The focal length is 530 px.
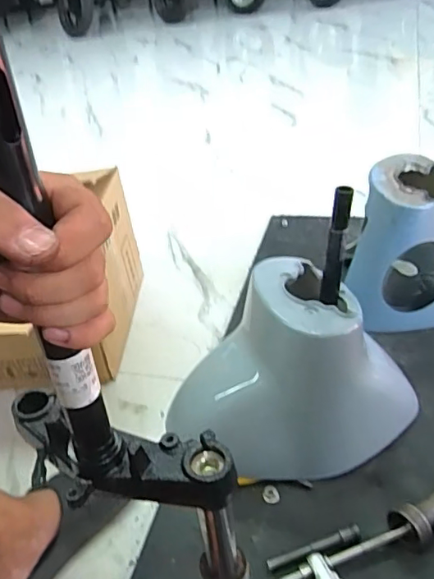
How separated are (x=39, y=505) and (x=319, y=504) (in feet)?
1.286

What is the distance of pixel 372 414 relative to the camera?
2.435 feet

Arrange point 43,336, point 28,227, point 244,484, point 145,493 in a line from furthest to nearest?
point 244,484
point 145,493
point 43,336
point 28,227

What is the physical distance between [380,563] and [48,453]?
490 mm

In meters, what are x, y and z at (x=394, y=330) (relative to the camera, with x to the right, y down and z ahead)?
(0.335, 0.083, 1.024)

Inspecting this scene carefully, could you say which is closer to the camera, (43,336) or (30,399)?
(43,336)

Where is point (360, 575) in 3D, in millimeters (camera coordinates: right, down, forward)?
(183, 366, 655)

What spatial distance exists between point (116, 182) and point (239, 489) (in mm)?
684

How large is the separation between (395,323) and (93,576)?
685 millimetres

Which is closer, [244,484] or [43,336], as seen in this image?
[43,336]

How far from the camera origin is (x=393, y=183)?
0.970m

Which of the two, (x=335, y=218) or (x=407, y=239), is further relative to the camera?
(x=407, y=239)

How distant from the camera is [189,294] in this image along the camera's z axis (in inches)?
48.70

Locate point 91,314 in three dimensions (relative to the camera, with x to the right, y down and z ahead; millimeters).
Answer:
(-69, 15, 287)

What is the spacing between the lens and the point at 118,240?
1.129m

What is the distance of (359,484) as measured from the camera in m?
0.763

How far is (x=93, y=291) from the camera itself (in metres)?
0.281

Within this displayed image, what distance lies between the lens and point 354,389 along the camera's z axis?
72.8 centimetres

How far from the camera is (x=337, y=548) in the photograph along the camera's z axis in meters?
0.669

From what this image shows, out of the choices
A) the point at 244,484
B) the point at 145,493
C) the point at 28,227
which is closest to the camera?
the point at 28,227

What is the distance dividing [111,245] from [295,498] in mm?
596

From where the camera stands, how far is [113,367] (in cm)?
101.4

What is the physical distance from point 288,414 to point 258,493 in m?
0.132
